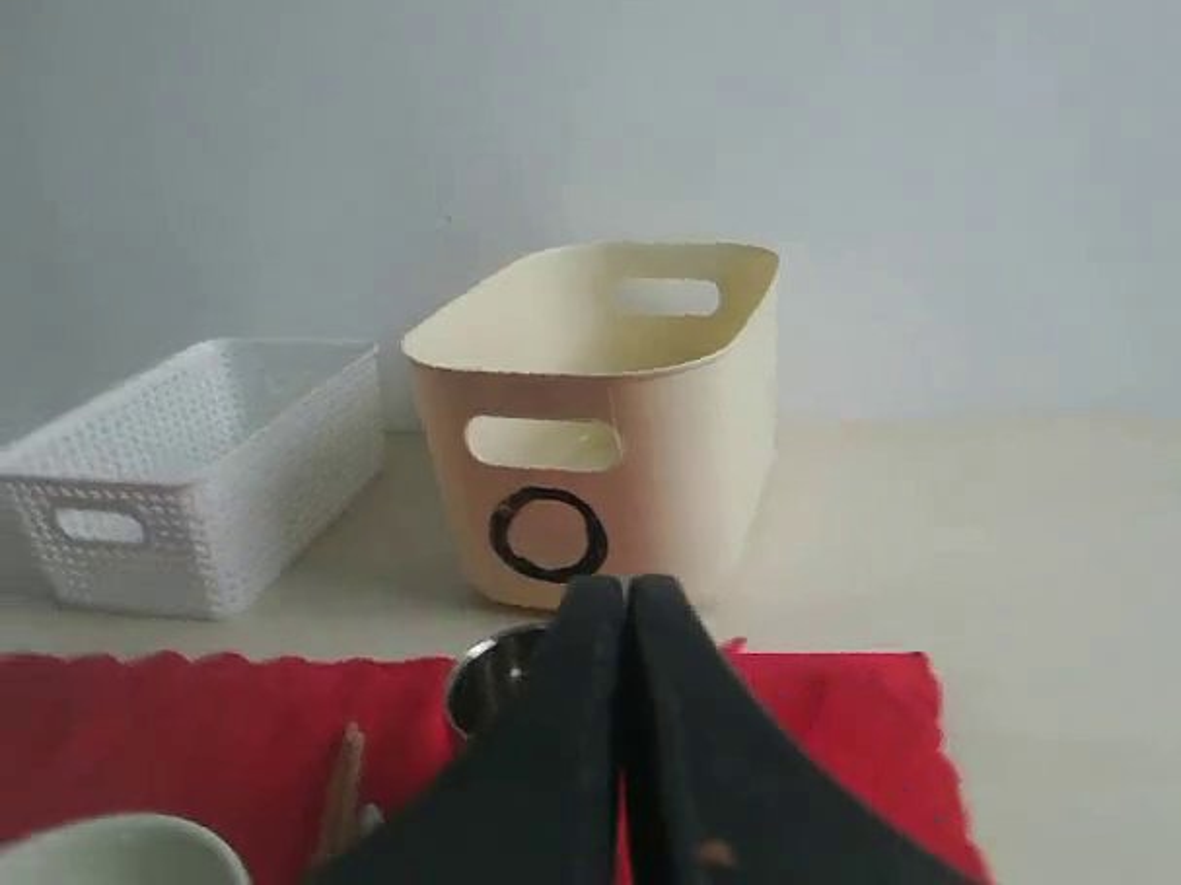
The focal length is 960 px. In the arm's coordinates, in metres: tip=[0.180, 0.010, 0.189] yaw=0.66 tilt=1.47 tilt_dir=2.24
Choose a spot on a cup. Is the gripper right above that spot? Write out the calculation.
Cup: at (491, 681)
Where the gripper would land: below the image
Gap right in the image ≈ -0.069 m
Gap up in the image ≈ 0.177 m
Image right, in the arm's axes = (cos(yaw), sin(yaw)) = (cos(0.66), sin(0.66)) = (0.790, 0.613)
Image up, in the arm's axes = (-sin(yaw), cos(yaw)) = (-0.613, 0.790)
Move = gap right × image right + gap up × image up = -0.069 × (0.790, 0.613) + 0.177 × (-0.613, 0.790) = (-0.163, 0.098) m
Goal = tip + move = (0.180, 0.010) + (-0.163, 0.098) = (0.017, 0.108) m
Length of the move = √((-0.163)² + 0.098²) = 0.190 m
Lined up (within 0.02 m)? 0.190 ≥ 0.02, so no
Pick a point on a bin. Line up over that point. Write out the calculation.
Bin: at (606, 409)
Where the gripper would land: below the image
Gap right in the image ≈ -0.021 m
Gap up in the image ≈ 0.300 m
Image right, in the arm's axes = (cos(yaw), sin(yaw)) = (cos(0.66), sin(0.66)) = (0.790, 0.613)
Image up, in the arm's axes = (-sin(yaw), cos(yaw)) = (-0.613, 0.790)
Move = gap right × image right + gap up × image up = -0.021 × (0.790, 0.613) + 0.300 × (-0.613, 0.790) = (-0.200, 0.224) m
Goal = tip + move = (0.180, 0.010) + (-0.200, 0.224) = (-0.020, 0.234) m
Length of the move = √((-0.200)² + 0.224²) = 0.300 m
Lined up to begin with (within 0.02 m)? 0.300 ≥ 0.02, so no
